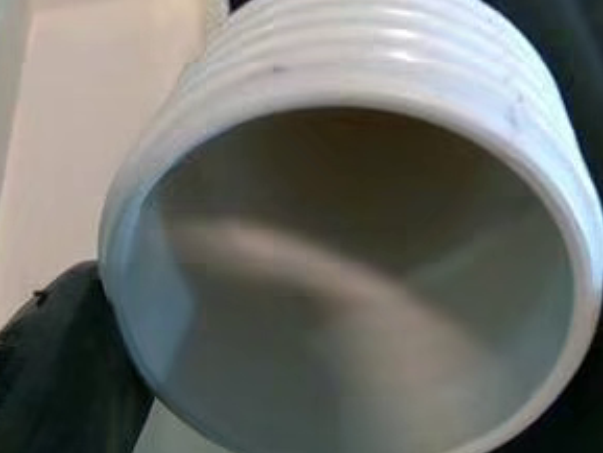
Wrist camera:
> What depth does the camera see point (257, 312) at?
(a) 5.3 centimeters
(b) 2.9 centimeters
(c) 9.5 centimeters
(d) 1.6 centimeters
c
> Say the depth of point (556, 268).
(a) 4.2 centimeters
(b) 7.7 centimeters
b
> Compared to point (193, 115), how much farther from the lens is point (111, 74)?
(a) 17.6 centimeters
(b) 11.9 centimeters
b
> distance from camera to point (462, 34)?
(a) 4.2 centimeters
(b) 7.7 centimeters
b
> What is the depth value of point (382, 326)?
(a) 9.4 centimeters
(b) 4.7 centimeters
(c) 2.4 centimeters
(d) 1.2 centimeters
a
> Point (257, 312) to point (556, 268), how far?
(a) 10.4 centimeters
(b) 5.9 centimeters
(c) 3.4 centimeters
c
